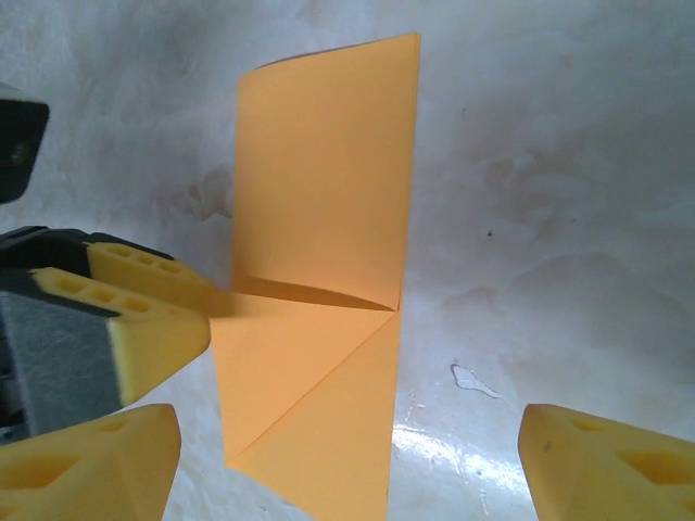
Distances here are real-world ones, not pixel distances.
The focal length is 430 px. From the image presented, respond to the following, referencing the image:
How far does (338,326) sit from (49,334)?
3.96 inches

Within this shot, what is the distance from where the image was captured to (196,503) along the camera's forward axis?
0.799 feet

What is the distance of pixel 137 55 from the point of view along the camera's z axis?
276 mm

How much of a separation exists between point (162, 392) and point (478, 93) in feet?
0.798

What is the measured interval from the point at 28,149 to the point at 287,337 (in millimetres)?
130

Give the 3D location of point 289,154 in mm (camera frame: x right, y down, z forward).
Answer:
(-26, -49, 189)

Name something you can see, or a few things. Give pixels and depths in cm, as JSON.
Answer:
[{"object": "pale marbled table", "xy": [565, 163], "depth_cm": 12.0}]

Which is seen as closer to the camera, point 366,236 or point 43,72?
point 366,236

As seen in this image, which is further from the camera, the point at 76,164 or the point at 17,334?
the point at 76,164

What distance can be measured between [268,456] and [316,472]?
0.031 m

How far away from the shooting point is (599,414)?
4.56 inches

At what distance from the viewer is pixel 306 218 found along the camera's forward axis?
0.601 feet

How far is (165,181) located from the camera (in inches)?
10.08

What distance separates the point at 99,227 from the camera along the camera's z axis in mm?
318

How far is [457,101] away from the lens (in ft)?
0.457

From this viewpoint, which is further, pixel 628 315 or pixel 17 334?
pixel 17 334

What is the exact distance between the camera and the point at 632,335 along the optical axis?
111 millimetres

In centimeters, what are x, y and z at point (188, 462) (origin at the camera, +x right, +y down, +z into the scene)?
(-9.3, 11.6, 24.8)
